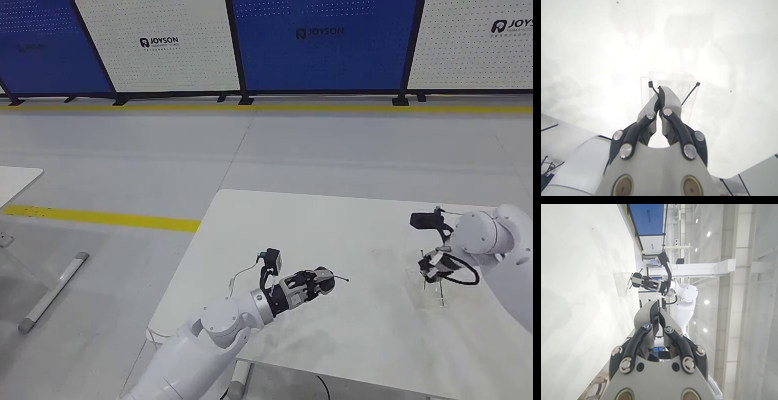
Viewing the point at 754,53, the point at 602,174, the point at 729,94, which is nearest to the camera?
the point at 754,53

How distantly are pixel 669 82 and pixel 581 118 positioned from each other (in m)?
0.314

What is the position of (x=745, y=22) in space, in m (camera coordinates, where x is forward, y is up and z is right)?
(0.113, 0.095, 0.114)

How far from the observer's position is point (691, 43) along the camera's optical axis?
0.443 feet

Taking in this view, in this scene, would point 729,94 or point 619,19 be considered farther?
point 729,94

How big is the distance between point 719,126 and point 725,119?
23 millimetres

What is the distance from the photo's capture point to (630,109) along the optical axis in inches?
8.56

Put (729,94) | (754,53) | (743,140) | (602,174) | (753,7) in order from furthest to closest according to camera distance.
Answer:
(602,174) > (743,140) > (729,94) > (754,53) > (753,7)

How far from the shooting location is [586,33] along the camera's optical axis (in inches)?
6.06

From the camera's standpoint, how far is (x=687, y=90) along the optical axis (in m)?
0.171

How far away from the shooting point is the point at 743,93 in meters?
0.158

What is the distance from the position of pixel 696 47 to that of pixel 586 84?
26.0cm

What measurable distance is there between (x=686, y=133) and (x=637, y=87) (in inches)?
5.86

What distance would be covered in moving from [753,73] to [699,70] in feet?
0.279

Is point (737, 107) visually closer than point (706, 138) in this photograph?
Yes

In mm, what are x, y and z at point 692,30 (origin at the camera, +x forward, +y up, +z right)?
(127, 96, 48)

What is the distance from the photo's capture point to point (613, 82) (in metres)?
0.191

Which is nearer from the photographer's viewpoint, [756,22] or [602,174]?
[756,22]

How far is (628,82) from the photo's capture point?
18.4 centimetres

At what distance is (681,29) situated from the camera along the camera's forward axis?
0.129 meters

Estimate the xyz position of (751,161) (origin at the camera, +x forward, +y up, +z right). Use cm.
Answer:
(23.5, -19.4, 25.7)

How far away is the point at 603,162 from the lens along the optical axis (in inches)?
15.77

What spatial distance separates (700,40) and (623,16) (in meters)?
0.129
